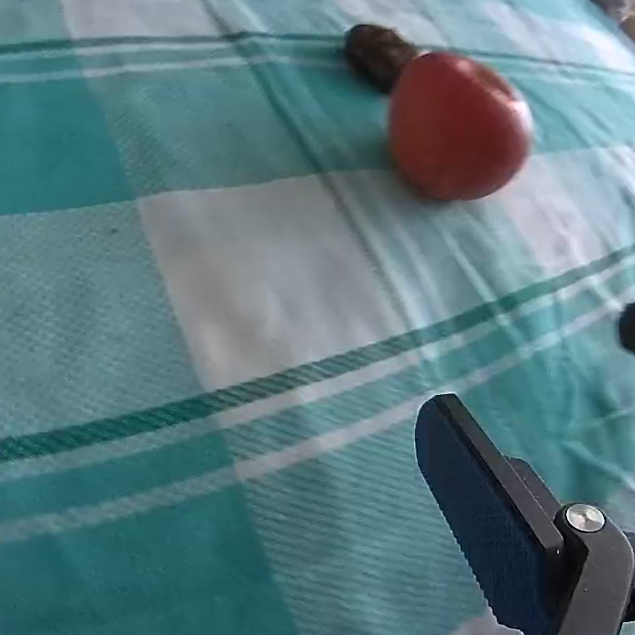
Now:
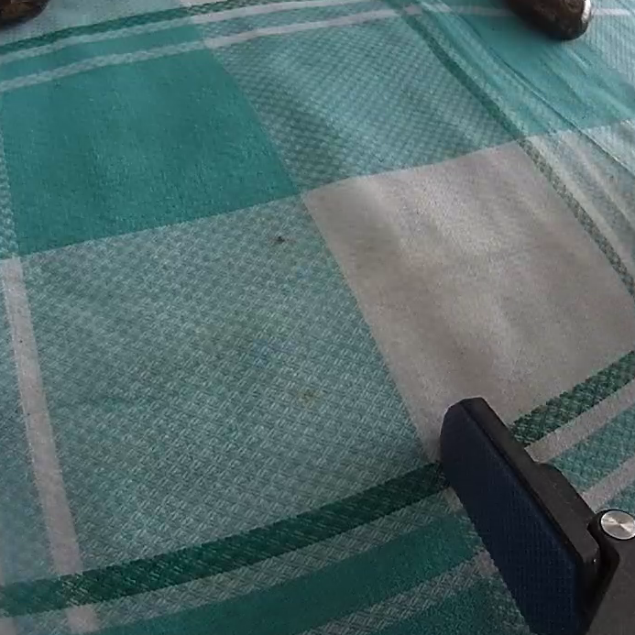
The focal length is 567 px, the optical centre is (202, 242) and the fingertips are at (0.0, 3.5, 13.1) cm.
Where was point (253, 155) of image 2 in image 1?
[103, 166]
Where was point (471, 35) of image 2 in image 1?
[304, 84]
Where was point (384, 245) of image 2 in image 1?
[190, 241]
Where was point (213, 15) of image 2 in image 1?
[94, 48]
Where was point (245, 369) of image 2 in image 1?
[78, 317]
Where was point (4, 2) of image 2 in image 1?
out of view
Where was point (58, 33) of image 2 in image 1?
out of view
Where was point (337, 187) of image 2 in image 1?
[162, 197]
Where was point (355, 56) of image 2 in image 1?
[199, 95]
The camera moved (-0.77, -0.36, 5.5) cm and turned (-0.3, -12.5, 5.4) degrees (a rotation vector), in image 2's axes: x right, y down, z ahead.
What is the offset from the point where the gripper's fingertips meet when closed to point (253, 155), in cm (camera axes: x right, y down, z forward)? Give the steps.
In image 1: (103, 166)
Lens distortion: too large to triangulate
Depth by eye ~ 15.6 cm
Right of the camera = (x - centre x) * depth / focal length = (253 - 202) * 15.6 / 567 = 1.4 cm
Down from the camera = (y - centre y) * depth / focal length = (155 - 242) * 15.6 / 567 = -2.4 cm
From the fingertips = (right, down, depth) - fingertips = (1.4, -2.4, 15.6) - (0.0, 3.5, 13.1) = (1.4, -5.9, 2.5) cm
Would closing now pinch that exact spot? no
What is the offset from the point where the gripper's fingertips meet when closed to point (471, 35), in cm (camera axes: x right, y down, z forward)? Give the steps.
In image 1: (304, 84)
Lens distortion: too large to triangulate
Depth by eye ~ 19.9 cm
Right of the camera ~ 10.8 cm
Down from the camera ~ -8.4 cm
From the fingertips = (right, down, depth) - fingertips = (10.8, -8.4, 19.9) - (0.0, 3.5, 13.1) = (10.8, -11.9, 6.8) cm
Would closing now pinch that exact spot? no
